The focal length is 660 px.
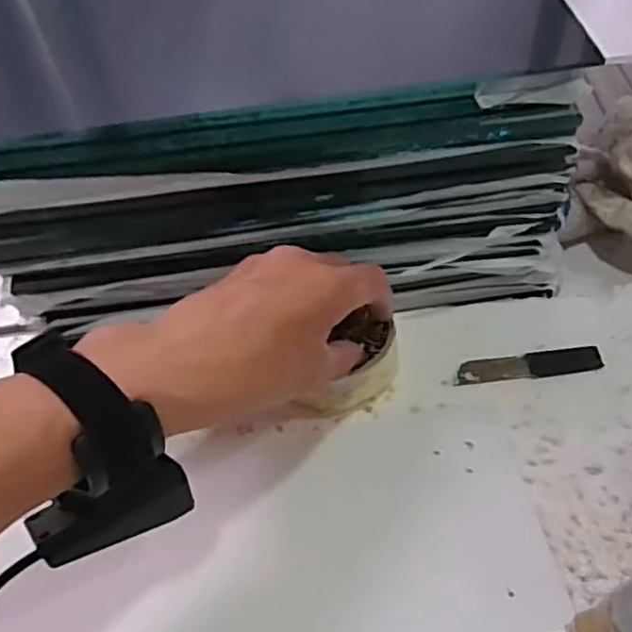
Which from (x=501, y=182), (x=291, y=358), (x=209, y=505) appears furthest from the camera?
(x=501, y=182)

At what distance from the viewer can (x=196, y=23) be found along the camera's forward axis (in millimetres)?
559

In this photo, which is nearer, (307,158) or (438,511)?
(438,511)

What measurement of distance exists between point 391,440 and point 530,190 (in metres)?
0.184

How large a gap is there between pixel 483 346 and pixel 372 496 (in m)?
0.151

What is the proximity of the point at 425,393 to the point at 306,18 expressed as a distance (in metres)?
0.320

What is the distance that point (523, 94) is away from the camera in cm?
38.7

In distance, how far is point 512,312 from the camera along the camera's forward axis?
496mm

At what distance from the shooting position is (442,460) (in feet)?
1.298

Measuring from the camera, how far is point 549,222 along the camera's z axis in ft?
1.467

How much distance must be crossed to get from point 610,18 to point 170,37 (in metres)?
0.381

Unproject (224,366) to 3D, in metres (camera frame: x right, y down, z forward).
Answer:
(-0.039, 0.026, 0.314)

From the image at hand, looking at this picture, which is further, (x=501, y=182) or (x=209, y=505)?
(x=501, y=182)

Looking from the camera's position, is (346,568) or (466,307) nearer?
(346,568)

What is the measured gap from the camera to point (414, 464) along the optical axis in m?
0.395

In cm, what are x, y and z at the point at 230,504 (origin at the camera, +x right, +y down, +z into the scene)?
(-4.7, 11.3, 38.5)

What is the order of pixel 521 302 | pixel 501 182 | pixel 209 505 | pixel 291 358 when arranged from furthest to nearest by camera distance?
pixel 521 302, pixel 501 182, pixel 209 505, pixel 291 358

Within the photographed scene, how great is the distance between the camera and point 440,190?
0.427 m

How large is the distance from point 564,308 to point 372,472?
209 mm

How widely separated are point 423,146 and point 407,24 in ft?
0.718

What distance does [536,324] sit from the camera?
48.4 cm

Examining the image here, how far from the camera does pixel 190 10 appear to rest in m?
0.552

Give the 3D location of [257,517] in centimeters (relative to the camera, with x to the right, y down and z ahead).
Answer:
(-3.1, 12.0, 38.0)
